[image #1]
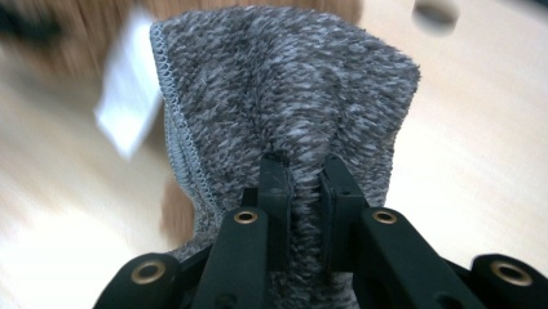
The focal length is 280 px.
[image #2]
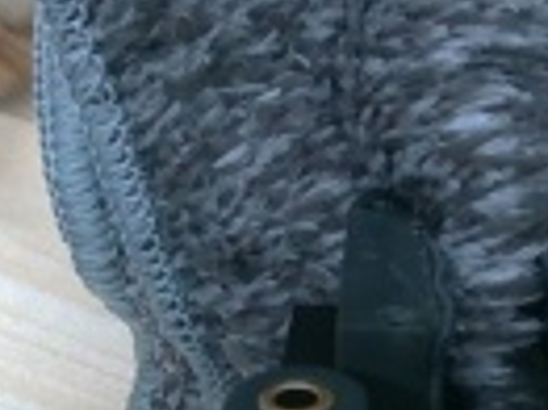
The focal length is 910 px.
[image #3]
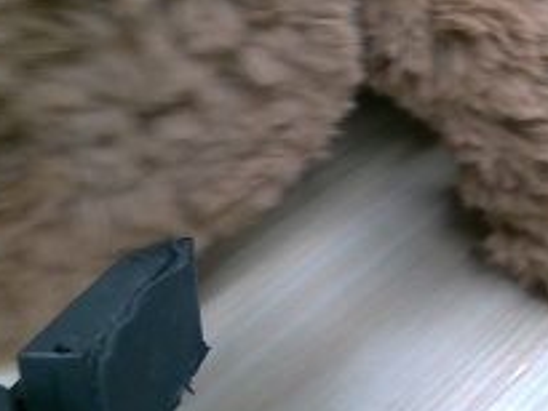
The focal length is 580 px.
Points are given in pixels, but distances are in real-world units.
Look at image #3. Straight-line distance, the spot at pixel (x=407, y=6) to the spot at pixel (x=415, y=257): 67 millimeters.
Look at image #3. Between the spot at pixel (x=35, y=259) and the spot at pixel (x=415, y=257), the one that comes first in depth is the spot at pixel (x=35, y=259).
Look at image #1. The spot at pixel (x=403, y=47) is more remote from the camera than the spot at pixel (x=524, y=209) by 62 millimeters.
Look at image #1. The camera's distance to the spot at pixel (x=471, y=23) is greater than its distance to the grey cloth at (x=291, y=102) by 217 millimeters.
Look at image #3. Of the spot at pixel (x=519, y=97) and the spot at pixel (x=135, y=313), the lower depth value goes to the spot at pixel (x=135, y=313).
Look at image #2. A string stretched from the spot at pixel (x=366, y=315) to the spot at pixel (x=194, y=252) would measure 32 millimeters.
